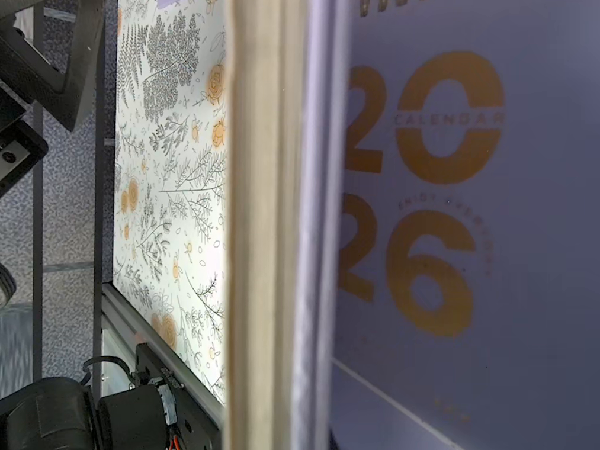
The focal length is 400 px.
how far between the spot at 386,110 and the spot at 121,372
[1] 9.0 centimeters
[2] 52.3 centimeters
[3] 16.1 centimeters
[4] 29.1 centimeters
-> [2] 52.3 centimeters
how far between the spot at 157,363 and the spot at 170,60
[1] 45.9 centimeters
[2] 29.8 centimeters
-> [2] 29.8 centimeters
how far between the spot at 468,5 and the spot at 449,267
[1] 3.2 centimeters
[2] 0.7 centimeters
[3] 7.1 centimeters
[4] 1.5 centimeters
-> [3] 7.1 centimeters
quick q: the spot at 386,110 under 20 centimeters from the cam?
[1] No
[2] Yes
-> [2] Yes
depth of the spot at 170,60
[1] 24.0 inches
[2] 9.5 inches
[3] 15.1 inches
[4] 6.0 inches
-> [3] 15.1 inches
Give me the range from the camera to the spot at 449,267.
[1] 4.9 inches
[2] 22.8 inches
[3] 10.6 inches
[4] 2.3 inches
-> [1] 4.9 inches
